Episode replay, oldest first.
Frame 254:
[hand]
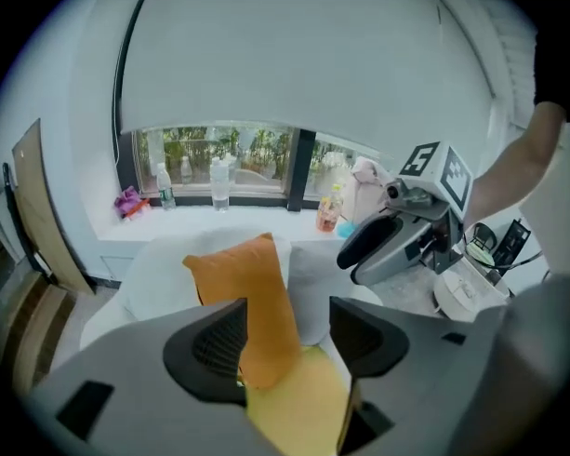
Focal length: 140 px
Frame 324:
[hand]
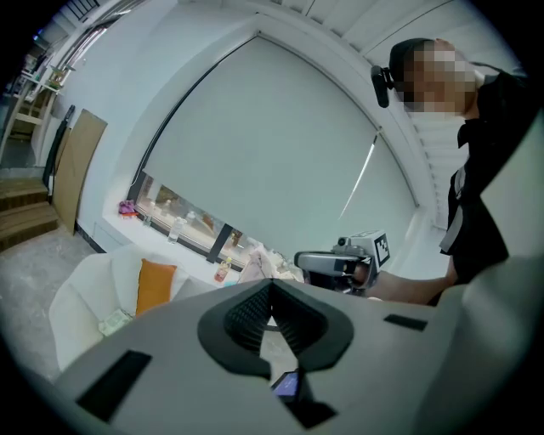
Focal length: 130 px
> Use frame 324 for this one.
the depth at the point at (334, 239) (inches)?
around 45.9 inches
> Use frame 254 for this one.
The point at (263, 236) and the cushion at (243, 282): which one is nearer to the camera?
the cushion at (243, 282)
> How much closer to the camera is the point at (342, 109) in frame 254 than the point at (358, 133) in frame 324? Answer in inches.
23.4 inches
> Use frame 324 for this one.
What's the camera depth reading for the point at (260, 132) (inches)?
around 34.9 inches
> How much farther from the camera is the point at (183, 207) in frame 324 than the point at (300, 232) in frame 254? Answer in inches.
20.3 inches
